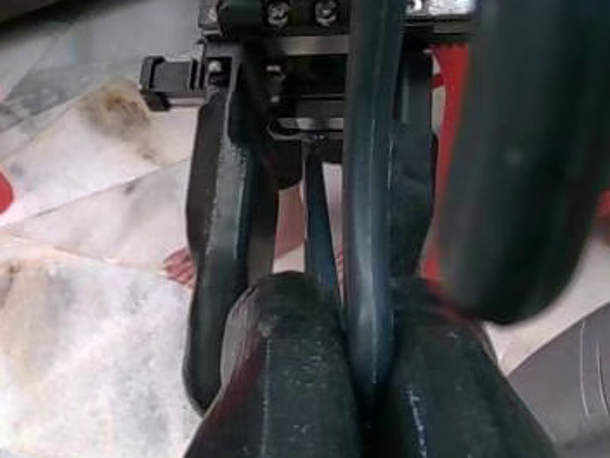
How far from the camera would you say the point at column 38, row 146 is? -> 124.8 cm
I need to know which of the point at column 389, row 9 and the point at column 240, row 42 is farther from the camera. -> the point at column 240, row 42
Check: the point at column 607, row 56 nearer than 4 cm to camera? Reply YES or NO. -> NO
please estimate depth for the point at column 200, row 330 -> 14.2 cm
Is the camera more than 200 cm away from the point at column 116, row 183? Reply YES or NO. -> NO
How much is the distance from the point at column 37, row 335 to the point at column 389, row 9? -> 103.3 cm
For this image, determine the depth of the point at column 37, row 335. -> 102.1 cm
